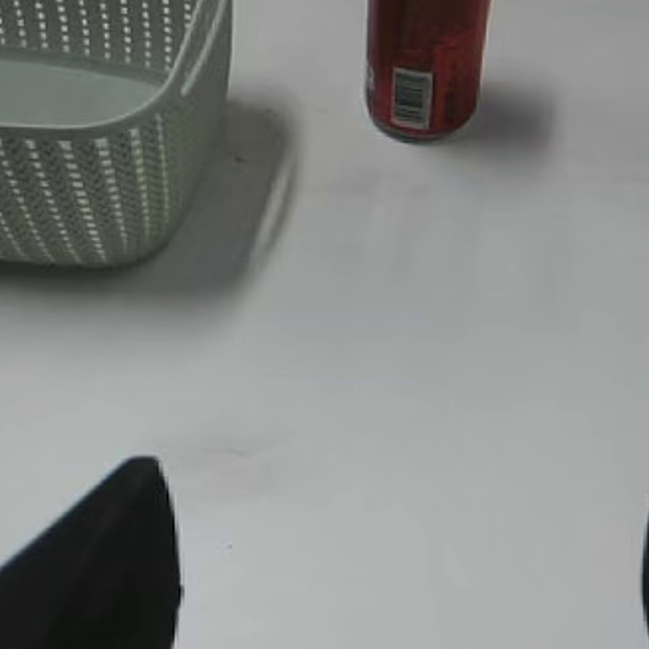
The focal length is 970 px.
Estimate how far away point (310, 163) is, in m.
0.453
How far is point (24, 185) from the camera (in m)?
0.341
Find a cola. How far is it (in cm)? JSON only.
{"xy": [431, 16], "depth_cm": 41.2}
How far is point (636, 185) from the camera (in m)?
0.454
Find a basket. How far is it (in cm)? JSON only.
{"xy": [6, 82], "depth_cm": 47.5}
